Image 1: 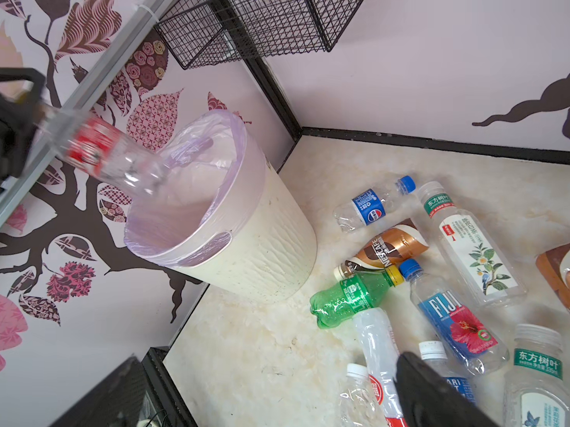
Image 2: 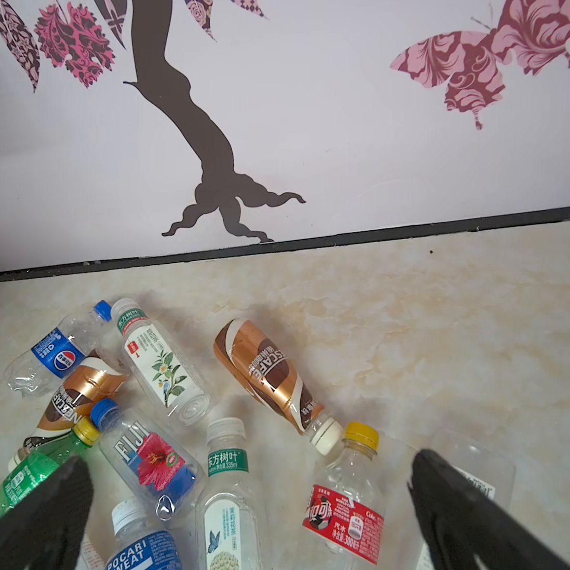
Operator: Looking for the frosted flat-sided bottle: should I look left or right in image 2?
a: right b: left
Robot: b
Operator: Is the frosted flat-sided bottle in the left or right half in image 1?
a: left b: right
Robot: b
